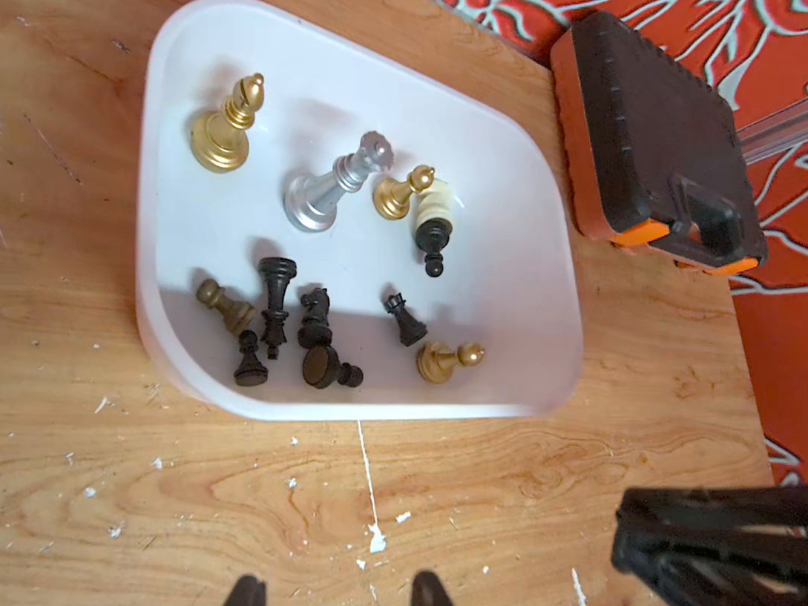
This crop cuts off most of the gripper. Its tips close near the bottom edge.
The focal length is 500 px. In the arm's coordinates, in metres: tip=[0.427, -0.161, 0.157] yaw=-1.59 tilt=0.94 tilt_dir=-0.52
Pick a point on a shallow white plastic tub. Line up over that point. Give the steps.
Shallow white plastic tub: pixel (502, 300)
Spot straight below the gripper: (152, 540)
Error right in the image ≈ 0.203 m
Error up in the image ≈ 0.130 m
Image right, in the arm's axes = (cos(yaw), sin(yaw)) = (cos(-1.59), sin(-1.59)) = (-0.019, -1.000)
Image up, in the arm's axes = (-sin(yaw), cos(yaw)) = (1.000, -0.019)
Move = error right × image right + error up × image up = 0.203 × (-0.019, -1.000) + 0.130 × (1.000, -0.019) = (0.126, -0.205) m
New position = tip + move = (0.427, -0.161) + (0.126, -0.205) = (0.553, -0.366) m
Length of the move = √(0.126² + (-0.205)²) = 0.241 m
Lined up to begin with (within 0.02 m)? 0.241 ≥ 0.02, so no
